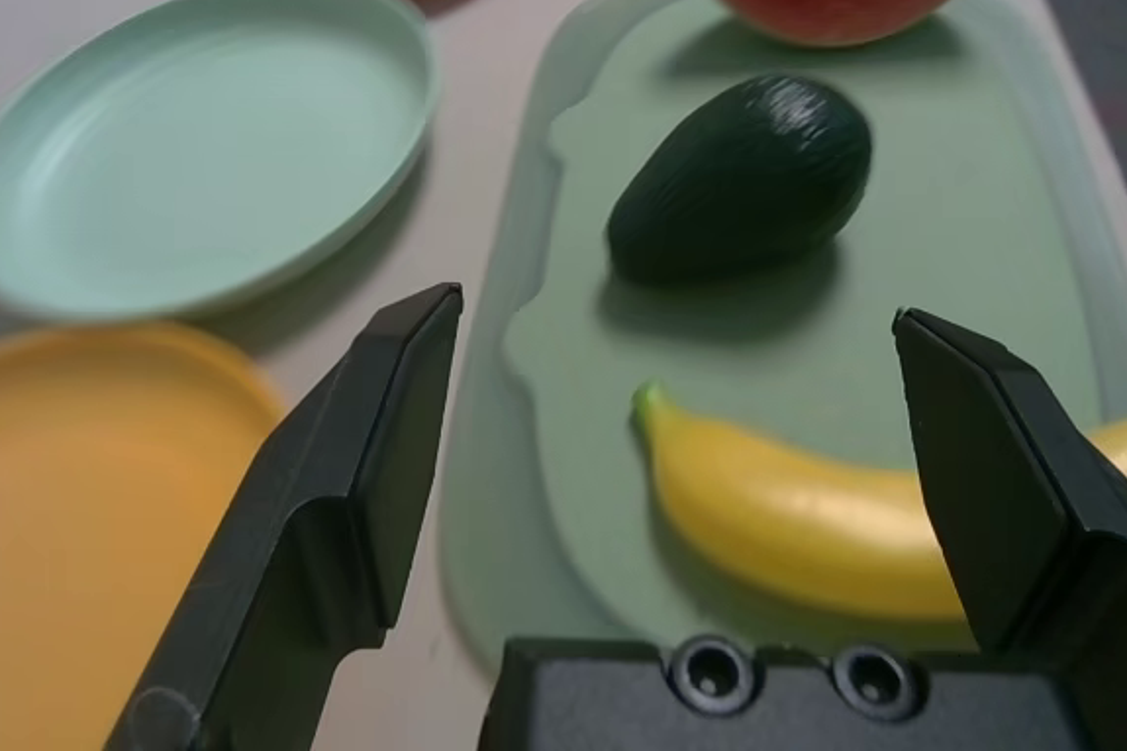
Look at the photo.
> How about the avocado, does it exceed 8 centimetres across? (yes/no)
No.
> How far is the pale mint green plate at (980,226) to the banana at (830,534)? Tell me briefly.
Roughly 14.0 centimetres in a straight line.
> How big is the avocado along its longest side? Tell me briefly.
Approximately 8.5 centimetres.
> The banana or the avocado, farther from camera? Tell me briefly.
The avocado is deeper.
